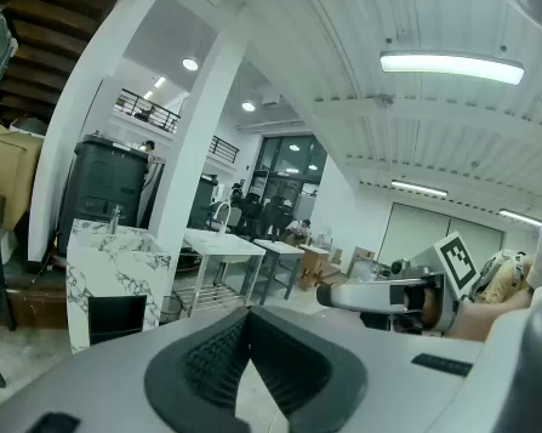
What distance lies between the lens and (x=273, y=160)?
666.6cm

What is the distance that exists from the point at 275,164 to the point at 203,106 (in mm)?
5625

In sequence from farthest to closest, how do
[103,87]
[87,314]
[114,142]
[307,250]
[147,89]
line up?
[147,89] → [307,250] → [103,87] → [114,142] → [87,314]

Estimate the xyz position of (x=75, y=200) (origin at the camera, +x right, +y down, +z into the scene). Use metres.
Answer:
(-1.333, -0.119, 0.850)

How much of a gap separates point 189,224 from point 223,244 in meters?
0.448

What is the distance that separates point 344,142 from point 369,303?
3952mm

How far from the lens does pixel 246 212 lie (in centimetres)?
352.0

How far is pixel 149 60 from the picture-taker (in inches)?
135.57

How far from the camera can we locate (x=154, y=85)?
4630mm

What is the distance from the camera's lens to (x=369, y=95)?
2007 millimetres

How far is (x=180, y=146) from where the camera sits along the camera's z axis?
1.157m

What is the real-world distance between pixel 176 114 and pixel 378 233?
8.059m

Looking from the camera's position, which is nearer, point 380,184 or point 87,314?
point 87,314

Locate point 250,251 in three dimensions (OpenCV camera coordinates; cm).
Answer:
(-18.1, 31.7, 161.6)

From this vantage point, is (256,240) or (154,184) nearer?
(154,184)

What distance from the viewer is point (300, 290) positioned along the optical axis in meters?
3.051

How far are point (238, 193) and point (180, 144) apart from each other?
8.499ft

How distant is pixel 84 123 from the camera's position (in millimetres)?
1296

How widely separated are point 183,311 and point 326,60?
9.307 feet

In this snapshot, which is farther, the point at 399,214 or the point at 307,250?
the point at 399,214

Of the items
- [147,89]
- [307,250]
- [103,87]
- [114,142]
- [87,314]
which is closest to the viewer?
[87,314]

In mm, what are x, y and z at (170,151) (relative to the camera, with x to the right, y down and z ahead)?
(-778, -524, 1262)

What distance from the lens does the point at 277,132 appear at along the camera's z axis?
21.092 feet
